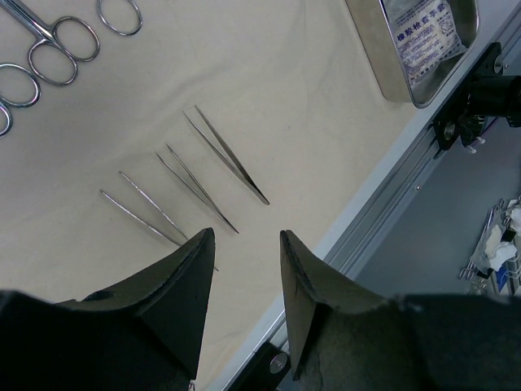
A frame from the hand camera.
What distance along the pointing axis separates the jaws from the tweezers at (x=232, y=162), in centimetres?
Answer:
approximately 14.2 centimeters
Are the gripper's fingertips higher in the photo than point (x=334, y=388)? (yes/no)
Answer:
yes
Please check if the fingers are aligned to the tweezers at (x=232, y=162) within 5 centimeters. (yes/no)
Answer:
no
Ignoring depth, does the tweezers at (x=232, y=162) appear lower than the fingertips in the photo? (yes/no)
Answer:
no
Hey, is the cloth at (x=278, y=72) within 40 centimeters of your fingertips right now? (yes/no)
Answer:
yes
